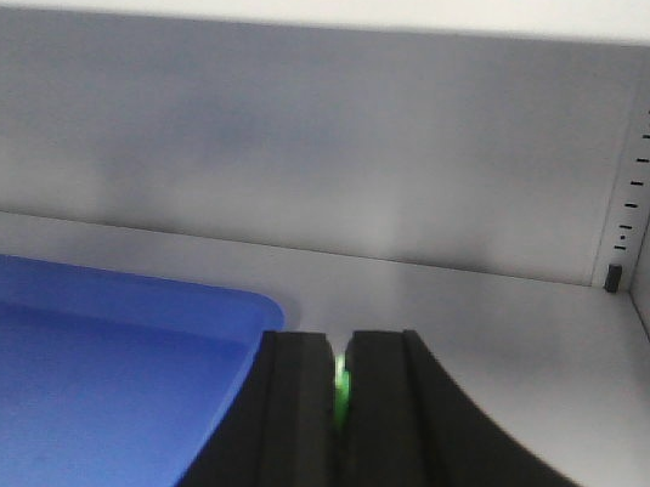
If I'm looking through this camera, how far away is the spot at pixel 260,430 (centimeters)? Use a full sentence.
Looking through the camera, the spot at pixel 260,430 is about 8.6 centimeters away.

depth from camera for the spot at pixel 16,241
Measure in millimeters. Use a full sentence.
Looking through the camera, the spot at pixel 16,241 is about 584 millimeters away.

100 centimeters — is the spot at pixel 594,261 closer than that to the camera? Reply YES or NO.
YES

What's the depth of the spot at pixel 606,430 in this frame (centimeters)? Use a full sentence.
Along the camera's viewing axis, the spot at pixel 606,430 is 38.8 centimeters out.

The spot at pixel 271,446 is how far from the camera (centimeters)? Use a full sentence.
Looking through the camera, the spot at pixel 271,446 is about 8.4 centimeters away.

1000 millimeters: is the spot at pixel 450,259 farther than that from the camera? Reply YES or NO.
NO

